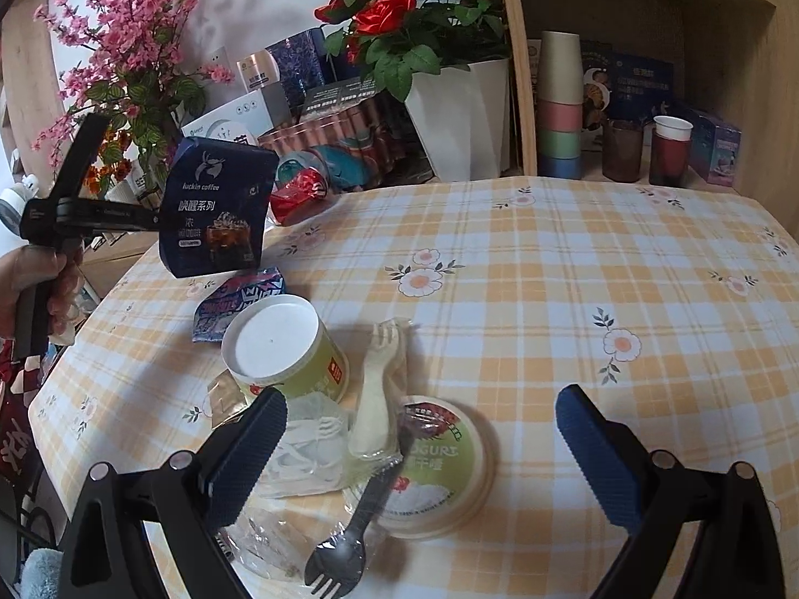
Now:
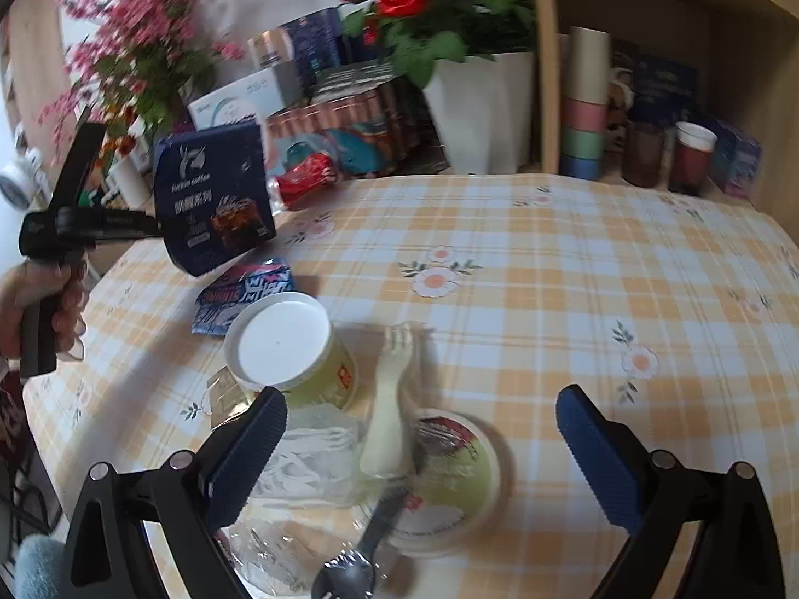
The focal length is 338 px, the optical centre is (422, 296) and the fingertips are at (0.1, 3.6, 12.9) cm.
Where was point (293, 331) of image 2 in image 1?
[285, 330]
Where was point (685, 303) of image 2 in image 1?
[667, 286]
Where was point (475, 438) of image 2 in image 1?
[459, 421]
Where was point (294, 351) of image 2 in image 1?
[286, 347]
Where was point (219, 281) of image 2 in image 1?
[217, 293]
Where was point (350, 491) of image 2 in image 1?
[340, 475]
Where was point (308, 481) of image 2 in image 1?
[302, 467]
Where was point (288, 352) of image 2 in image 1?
[281, 348]
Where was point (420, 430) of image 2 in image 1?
[406, 415]
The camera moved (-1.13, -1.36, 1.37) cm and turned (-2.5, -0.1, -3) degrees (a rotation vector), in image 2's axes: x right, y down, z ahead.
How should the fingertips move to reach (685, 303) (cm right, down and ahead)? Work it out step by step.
Match in image 1: (667, 286)
Lens distortion: noticeable, but triangulation still works here
Without the rotation = (667, 286) rotated by (2.5, 0.1, 3) degrees = (669, 284)
Shift in y = 284 - 303 = -19 px
Pixels from centre = 284 - 296 = -12 px
Depth = (focal length × move down - pixels from centre × move ahead) / shift = (338 × (-1.36) - (-12) × 1.37) / (-19) = (-459.68 - (-16.44)) / (-19) = -443.24 / (-19) = 23.3 cm
Right of the camera ≈ 23.4 cm
Down from the camera ≈ 0.6 cm
From the fingertips = (right, down, depth) - fingertips = (23.4, 0.6, 23.3) - (0.1, 3.6, 12.9) = (23.3, -3.0, 10.4) cm
Between the fingers? no
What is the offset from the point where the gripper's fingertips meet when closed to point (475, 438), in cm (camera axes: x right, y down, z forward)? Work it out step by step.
Match in image 1: (459, 421)
Lens distortion: too large to triangulate
Depth ≈ 16.5 cm
Right of the camera ≈ 2.8 cm
Down from the camera ≈ 7.5 cm
From the fingertips = (right, down, depth) - fingertips = (2.8, 7.5, 16.5) - (0.1, 3.6, 12.9) = (2.7, 3.9, 3.6) cm
Between the fingers? no
